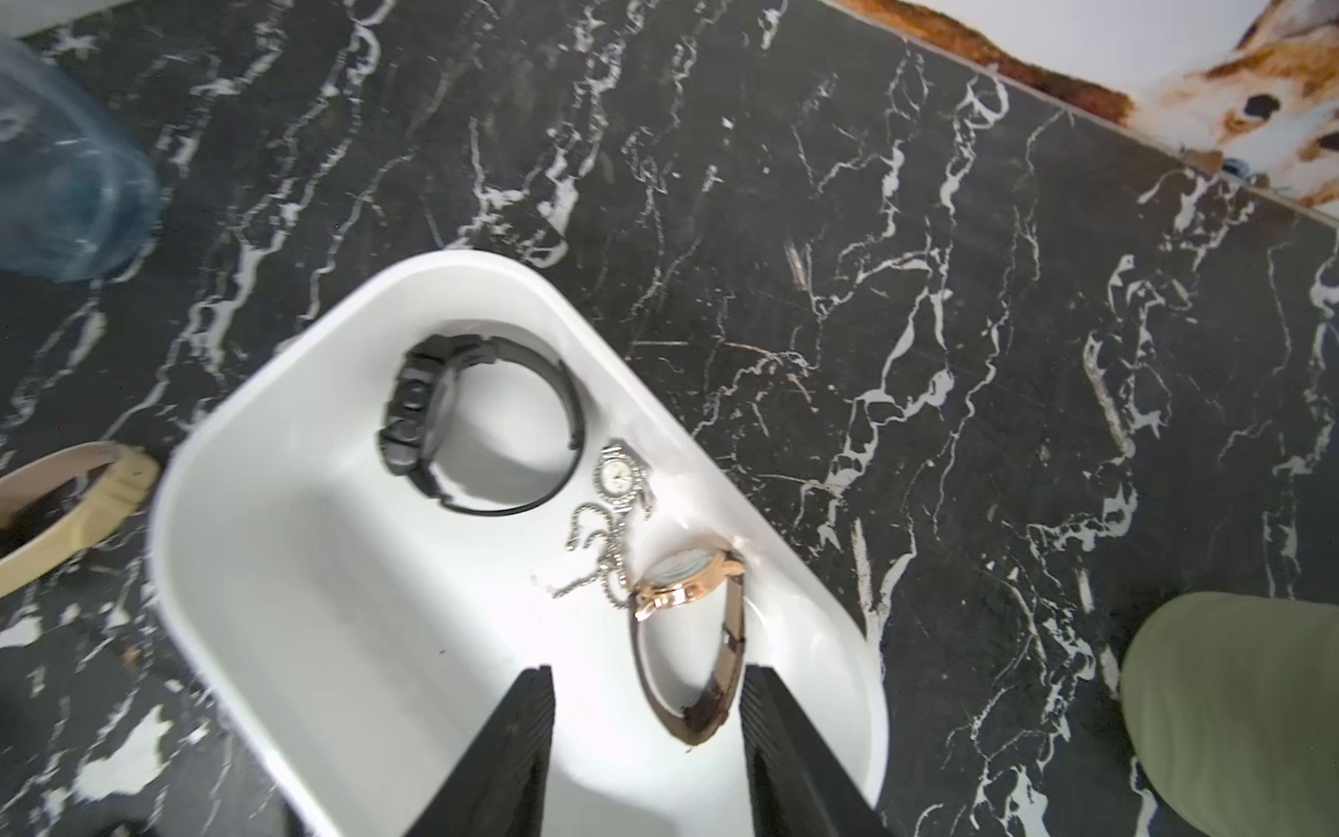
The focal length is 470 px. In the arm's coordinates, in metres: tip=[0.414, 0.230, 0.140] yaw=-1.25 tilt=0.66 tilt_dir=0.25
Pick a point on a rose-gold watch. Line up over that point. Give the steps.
Rose-gold watch: pixel (690, 573)
Going straight down, the gripper lands at: (639, 602)
Offset right in the image ≈ 0.021 m
Offset up in the image ≈ 0.012 m
Image right, in the arm's axes = (cos(yaw), sin(yaw)) = (cos(-1.25), sin(-1.25)) = (0.315, -0.949)
Image up, in the arm's axes = (-sin(yaw), cos(yaw)) = (0.949, 0.315)
Move = offset right × image right + offset up × image up = 0.021 × (0.315, -0.949) + 0.012 × (0.949, 0.315) = (0.018, -0.016) m
New position = tip + move = (0.414, 0.230) + (0.018, -0.016) = (0.432, 0.214) m
Length of the move = √(0.018² + (-0.016)²) = 0.024 m
Lined up to begin with (within 0.02 m)? 0.024 ≥ 0.02, so no
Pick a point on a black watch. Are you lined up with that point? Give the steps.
Black watch: pixel (411, 437)
Going straight down, the gripper lands at: (639, 602)
Offset right in the image ≈ -0.090 m
Offset up in the image ≈ 0.060 m
Image right, in the arm's axes = (cos(yaw), sin(yaw)) = (cos(-1.25), sin(-1.25)) = (0.315, -0.949)
Image up, in the arm's axes = (-sin(yaw), cos(yaw)) = (0.949, 0.315)
Move = offset right × image right + offset up × image up = -0.090 × (0.315, -0.949) + 0.060 × (0.949, 0.315) = (0.029, 0.104) m
New position = tip + move = (0.414, 0.230) + (0.029, 0.104) = (0.443, 0.334) m
Length of the move = √(0.029² + 0.104²) = 0.108 m
Lined up (within 0.02 m)? 0.108 ≥ 0.02, so no
